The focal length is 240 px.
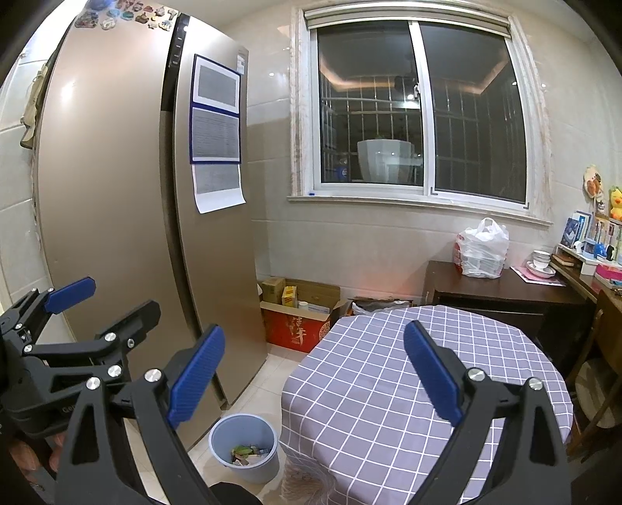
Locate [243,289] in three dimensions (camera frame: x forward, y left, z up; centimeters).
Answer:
(110.1, 33.0, -14.1)

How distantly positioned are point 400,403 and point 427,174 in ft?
3.975

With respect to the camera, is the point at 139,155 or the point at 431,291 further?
the point at 431,291

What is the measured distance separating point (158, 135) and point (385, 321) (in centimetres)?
84.5

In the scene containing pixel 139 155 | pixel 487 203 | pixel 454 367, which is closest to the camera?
pixel 454 367

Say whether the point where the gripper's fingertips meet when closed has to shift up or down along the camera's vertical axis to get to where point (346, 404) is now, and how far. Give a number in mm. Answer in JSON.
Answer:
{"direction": "down", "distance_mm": 198}

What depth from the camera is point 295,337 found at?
4.695 ft

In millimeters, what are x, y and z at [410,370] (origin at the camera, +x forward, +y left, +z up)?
(399, -188, -212)

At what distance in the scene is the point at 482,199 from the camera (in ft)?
3.533

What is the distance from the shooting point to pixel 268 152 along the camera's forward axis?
1.371m

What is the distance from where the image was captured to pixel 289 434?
1.066 ft

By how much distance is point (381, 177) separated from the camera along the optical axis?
1351mm

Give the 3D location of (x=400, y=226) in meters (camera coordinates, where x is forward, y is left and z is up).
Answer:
(1.228, -0.475, 0.183)

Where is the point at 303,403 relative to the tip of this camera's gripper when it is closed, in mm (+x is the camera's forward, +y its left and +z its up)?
(211, 17, -199)

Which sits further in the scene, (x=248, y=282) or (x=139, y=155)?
(x=248, y=282)

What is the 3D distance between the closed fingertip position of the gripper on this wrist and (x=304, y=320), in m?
1.273

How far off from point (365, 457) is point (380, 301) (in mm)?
1047

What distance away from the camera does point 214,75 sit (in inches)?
26.54

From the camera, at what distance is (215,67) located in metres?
0.660

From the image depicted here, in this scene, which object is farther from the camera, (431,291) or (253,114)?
(253,114)

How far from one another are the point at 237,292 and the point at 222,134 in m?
0.699

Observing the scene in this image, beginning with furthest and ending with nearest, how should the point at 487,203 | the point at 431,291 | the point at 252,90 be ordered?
1. the point at 252,90
2. the point at 487,203
3. the point at 431,291

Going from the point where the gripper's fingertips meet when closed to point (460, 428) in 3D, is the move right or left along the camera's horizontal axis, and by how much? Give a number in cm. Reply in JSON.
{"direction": "right", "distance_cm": 4.2}

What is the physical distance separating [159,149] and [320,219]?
3.178ft

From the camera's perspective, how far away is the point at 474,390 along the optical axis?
59 millimetres

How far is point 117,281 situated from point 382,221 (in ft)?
4.005

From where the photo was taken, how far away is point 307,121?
1.273 metres
